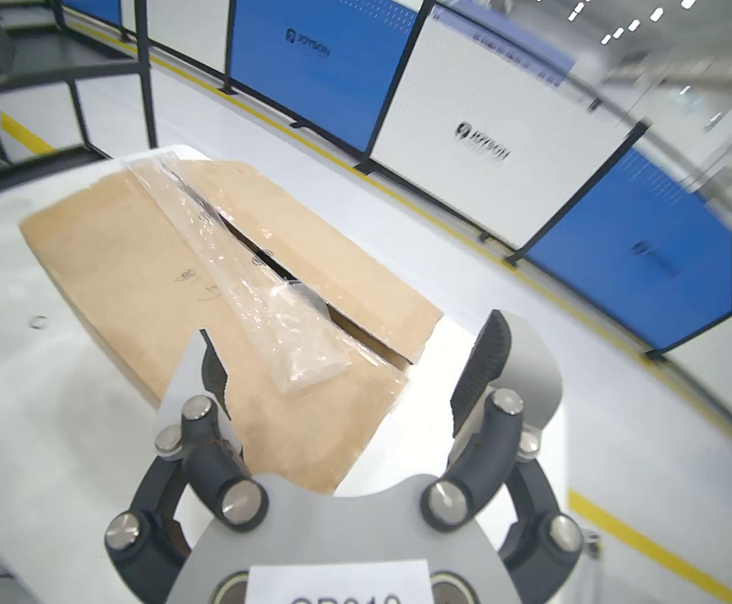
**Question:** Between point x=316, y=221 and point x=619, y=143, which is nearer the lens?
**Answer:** Point x=316, y=221 is the nearer one.

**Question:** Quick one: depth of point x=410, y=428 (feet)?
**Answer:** It's roughly 1.3 feet from the lens.

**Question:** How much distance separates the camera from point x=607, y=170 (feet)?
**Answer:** Roughly 5.6 feet from the viewpoint.

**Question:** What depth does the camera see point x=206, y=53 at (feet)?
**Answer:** 7.3 feet from the camera.

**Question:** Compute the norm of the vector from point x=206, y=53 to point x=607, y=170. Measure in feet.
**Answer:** Close to 10.9 feet.

